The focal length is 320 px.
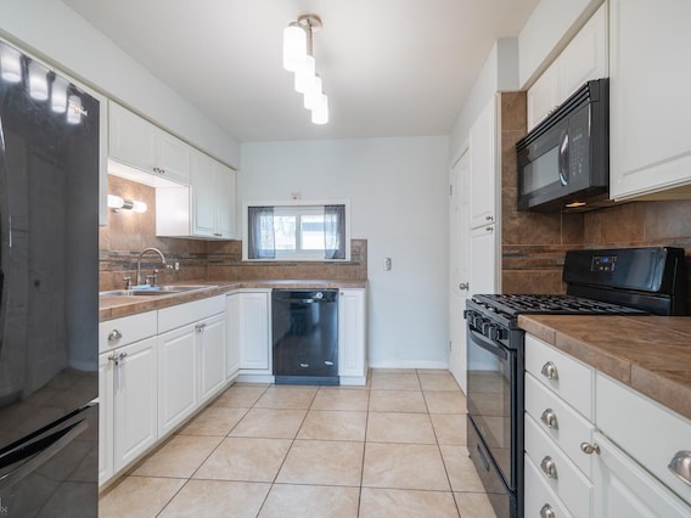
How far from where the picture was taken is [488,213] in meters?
2.05

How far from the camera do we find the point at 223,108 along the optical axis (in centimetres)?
288

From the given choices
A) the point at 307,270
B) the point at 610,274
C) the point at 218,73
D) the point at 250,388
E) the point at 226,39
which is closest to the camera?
the point at 610,274

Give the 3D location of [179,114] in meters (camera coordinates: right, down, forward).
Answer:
(-1.31, -1.14, 2.61)

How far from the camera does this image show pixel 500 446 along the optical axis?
1.36m

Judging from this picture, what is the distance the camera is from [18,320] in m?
0.89

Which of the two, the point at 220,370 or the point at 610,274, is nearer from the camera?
the point at 610,274

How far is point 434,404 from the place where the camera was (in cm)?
260

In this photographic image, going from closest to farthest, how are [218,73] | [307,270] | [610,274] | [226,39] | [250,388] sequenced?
[610,274] < [226,39] < [218,73] < [250,388] < [307,270]

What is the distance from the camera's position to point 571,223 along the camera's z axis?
1.93 meters

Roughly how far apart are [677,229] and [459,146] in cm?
193

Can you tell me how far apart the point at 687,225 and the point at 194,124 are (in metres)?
3.23

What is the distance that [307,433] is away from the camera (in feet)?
7.21

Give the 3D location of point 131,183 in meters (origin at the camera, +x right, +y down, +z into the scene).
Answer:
(-1.67, -0.60, 2.60)

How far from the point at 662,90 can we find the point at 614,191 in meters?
0.36

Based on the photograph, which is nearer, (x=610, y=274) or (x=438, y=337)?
(x=610, y=274)

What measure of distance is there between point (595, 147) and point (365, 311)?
225 cm

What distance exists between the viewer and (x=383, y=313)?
348 centimetres

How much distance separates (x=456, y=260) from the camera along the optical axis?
296 centimetres

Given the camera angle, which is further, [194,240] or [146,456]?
[194,240]

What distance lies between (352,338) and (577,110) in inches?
92.5

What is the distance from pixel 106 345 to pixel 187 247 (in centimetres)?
194

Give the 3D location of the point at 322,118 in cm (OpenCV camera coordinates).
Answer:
(-14, -92, 213)
